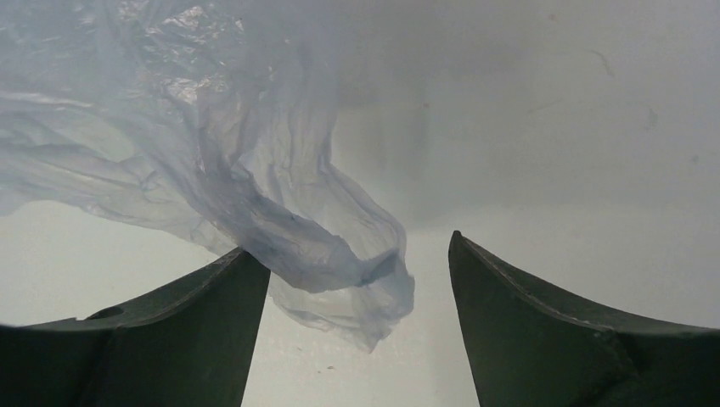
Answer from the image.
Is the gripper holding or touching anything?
The left finger seems to be touching or very near a crumpled, translucent plastic bag, but the jaws are open and not gripping it.
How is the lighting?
The lighting is dim and soft, with a faint shadow across the pale surface.
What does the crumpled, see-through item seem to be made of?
Thin plastic film
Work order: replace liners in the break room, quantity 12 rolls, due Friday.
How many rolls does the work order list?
The work order lists 12 rolls.
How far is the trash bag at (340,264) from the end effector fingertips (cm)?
1.1 centimetres
